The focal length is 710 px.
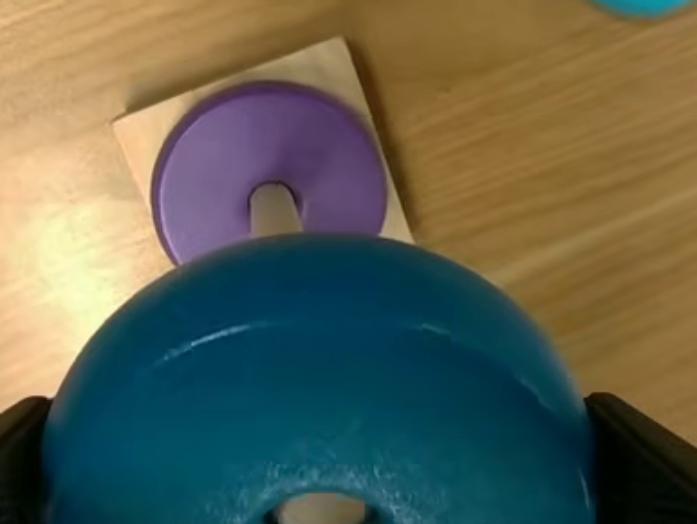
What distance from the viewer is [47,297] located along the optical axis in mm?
266

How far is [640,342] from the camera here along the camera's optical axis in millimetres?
310

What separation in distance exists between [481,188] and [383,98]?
0.174 ft

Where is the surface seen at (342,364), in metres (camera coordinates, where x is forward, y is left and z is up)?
(0.072, 0.001, -0.010)

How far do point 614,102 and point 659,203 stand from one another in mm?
48

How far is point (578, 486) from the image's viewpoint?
80 mm

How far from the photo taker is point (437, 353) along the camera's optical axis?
0.073 meters

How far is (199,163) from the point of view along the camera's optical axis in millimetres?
219

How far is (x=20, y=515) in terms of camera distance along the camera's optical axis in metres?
0.069

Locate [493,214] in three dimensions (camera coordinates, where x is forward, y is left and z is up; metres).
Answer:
(0.281, -0.057, 0.019)

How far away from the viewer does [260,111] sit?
0.218m

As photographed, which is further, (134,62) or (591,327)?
(591,327)

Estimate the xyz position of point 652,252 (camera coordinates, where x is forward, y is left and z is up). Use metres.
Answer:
(0.297, -0.125, 0.004)

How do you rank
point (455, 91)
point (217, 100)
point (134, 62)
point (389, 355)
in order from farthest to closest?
point (455, 91) > point (134, 62) > point (217, 100) > point (389, 355)

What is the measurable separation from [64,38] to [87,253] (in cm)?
7.9

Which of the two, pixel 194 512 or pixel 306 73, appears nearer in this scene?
pixel 194 512

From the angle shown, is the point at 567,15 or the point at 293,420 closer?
the point at 293,420

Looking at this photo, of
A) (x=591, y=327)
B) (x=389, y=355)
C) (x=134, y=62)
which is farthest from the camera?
(x=591, y=327)

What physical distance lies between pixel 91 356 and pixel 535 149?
0.229 metres

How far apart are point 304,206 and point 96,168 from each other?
8.3cm

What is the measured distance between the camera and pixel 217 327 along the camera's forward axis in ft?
0.233

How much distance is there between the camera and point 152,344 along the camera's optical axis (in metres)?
0.072
